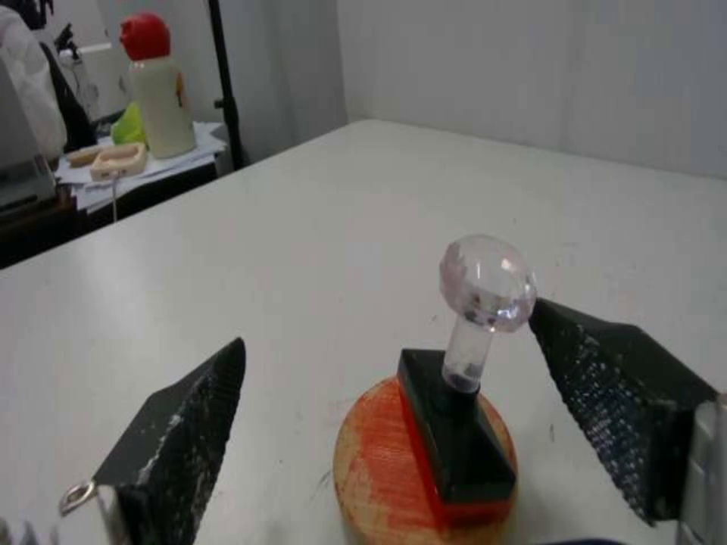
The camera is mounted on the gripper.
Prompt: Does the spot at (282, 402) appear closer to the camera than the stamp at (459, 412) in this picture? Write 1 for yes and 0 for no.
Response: 0

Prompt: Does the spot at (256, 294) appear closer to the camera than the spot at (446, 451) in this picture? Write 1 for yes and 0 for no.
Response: 0

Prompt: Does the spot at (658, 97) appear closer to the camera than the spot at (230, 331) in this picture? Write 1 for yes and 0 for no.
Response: 0

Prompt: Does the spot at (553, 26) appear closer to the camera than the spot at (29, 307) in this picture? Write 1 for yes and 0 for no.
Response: 0

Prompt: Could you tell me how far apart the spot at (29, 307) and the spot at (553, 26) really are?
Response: 19.6 inches.

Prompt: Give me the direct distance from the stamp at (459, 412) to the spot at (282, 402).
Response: 3.9 inches.

